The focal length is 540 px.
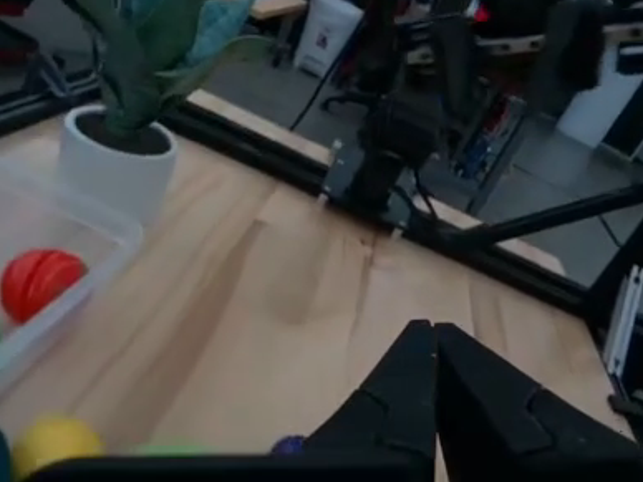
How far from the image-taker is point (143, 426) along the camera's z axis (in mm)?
355

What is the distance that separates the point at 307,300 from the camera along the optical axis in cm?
53.4

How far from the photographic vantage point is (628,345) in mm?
725

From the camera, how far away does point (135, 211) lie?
1.686ft

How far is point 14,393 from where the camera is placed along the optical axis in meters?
0.34

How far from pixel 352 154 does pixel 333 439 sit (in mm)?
783

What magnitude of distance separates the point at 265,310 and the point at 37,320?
8.49 inches

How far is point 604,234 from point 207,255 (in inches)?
148.10

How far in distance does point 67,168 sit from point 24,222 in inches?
2.39

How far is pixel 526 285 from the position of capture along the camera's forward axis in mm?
732

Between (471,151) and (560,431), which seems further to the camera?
(471,151)

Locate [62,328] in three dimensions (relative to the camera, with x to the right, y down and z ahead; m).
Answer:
(-0.181, 0.062, 0.397)

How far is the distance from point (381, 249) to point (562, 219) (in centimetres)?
24.5

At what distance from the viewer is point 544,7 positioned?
1.104 ft

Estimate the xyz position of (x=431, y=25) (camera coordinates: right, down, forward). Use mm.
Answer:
(76, -147, 363)

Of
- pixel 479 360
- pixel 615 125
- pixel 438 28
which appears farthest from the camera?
pixel 615 125

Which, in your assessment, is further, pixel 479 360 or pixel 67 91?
pixel 67 91

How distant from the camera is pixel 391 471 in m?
0.04

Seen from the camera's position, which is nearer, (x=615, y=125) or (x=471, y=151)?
(x=471, y=151)

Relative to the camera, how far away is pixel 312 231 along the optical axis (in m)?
0.65

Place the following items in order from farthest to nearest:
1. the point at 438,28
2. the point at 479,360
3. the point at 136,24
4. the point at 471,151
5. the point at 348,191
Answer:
the point at 471,151 → the point at 348,191 → the point at 136,24 → the point at 438,28 → the point at 479,360

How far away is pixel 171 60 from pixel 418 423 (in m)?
0.46

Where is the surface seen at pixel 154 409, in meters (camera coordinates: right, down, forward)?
(-0.110, 0.113, 0.368)
